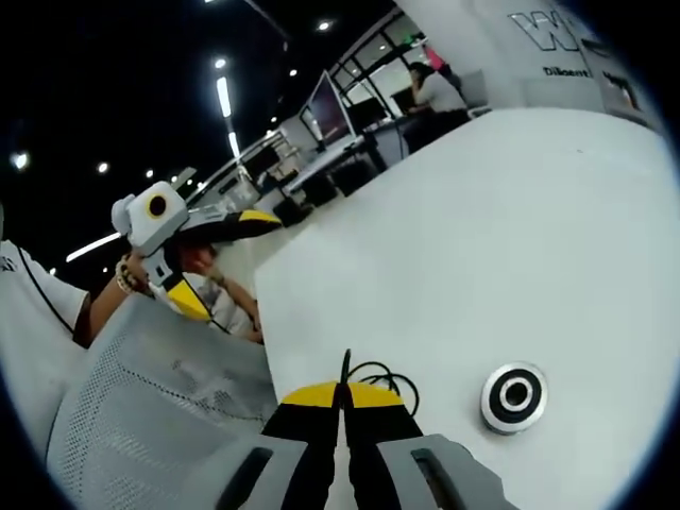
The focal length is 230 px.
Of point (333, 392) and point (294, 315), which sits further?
point (294, 315)

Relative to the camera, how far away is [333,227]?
1.467ft

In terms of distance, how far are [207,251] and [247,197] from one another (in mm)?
5355

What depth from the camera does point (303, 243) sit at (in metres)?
0.469

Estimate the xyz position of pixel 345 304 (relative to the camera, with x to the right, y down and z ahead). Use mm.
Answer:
(3, 37, 245)

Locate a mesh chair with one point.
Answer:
[160, 405]

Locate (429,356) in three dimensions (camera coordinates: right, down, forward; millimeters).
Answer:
(63, 62, 147)

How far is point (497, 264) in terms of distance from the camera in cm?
16.8

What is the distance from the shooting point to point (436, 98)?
4.394 ft

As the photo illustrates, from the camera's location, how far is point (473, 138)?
456 millimetres

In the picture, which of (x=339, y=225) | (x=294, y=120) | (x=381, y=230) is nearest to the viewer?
(x=381, y=230)

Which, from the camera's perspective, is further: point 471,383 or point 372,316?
point 372,316

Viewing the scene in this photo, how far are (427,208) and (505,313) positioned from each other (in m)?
0.211

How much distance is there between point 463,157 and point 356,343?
437mm

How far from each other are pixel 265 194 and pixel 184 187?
262.6 centimetres

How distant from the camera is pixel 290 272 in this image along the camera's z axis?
39.0cm

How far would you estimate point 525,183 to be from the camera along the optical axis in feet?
0.715

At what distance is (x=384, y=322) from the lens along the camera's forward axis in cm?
19.7
